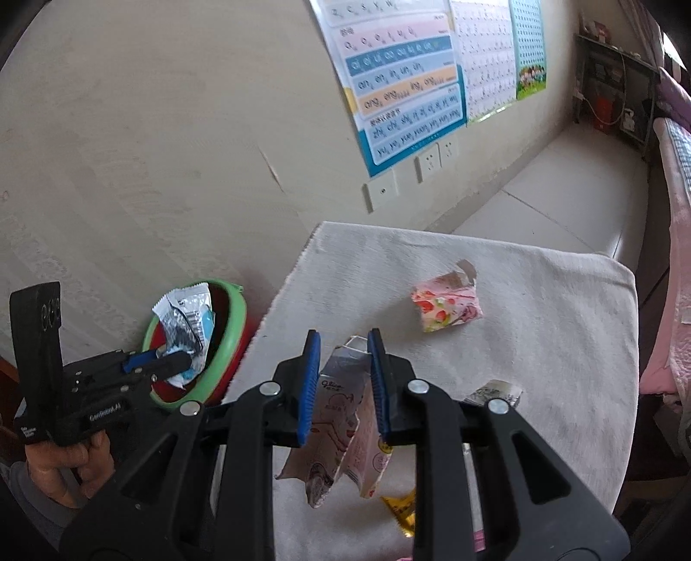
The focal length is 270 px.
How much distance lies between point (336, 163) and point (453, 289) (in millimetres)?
376

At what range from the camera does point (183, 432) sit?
0.168ft

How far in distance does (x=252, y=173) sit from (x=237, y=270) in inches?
8.47

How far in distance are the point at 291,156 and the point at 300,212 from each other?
0.126 metres

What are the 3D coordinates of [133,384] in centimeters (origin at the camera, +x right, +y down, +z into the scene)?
(-14.7, 7.9, 12.9)

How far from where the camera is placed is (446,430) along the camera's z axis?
0.055m

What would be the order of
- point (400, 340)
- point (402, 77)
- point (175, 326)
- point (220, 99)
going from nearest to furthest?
point (175, 326), point (400, 340), point (220, 99), point (402, 77)

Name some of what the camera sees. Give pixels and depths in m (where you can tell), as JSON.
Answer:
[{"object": "yellow wrapper", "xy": [401, 508]}, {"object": "snack bag", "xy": [186, 314], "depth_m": 0.185}, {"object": "table", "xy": [539, 324], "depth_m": 0.251}, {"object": "small crumpled wrapper", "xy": [496, 393]}, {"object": "bin", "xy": [235, 319], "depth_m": 0.346}, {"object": "crushed strawberry-print carton", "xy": [447, 304], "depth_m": 0.270}]

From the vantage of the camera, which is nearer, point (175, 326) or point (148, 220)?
point (175, 326)

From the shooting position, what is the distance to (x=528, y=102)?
770 mm

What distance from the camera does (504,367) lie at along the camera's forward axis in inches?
9.51

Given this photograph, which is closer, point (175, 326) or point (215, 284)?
point (175, 326)

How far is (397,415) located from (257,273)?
561 mm

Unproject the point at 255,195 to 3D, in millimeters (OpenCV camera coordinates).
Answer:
(-169, -145, 474)

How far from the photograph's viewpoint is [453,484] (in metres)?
0.038

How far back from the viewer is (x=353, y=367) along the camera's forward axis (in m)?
0.124

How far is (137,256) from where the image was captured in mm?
391

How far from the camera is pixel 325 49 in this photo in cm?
35.7
